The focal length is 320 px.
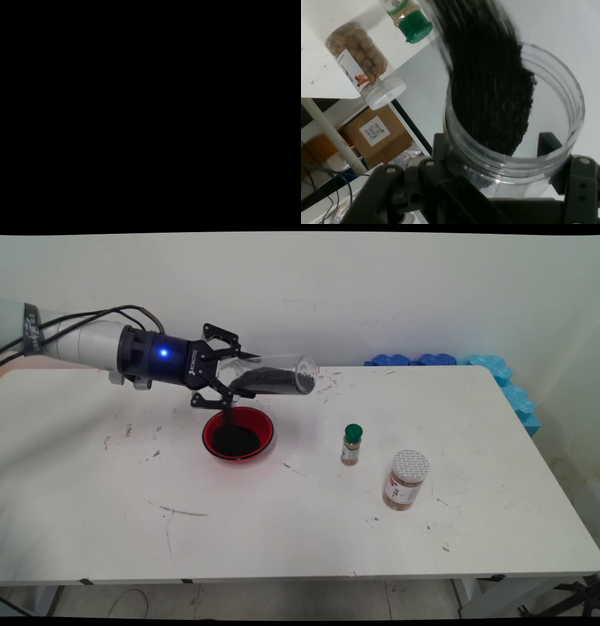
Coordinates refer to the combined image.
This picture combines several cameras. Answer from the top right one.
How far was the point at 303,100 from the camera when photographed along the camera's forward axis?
46.85 inches

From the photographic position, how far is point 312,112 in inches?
46.93

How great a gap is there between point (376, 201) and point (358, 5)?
386 mm

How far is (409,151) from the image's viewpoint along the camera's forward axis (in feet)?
4.38

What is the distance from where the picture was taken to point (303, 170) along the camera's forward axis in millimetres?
1247

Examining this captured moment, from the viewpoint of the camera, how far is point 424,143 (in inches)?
40.23

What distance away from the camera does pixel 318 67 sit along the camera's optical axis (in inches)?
20.84

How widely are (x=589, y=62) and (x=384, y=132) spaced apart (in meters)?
0.82

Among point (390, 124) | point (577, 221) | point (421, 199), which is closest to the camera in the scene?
point (577, 221)

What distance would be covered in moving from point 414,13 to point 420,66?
0.69 metres

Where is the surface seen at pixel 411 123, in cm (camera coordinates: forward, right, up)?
(104.3, -12.5, -3.9)

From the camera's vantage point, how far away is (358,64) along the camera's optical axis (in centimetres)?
45.9

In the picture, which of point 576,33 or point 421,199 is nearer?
point 421,199

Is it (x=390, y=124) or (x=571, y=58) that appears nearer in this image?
(x=571, y=58)

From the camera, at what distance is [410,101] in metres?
1.08

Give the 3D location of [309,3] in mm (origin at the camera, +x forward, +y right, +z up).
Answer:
(370, -162, 124)

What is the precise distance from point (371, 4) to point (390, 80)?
112 mm
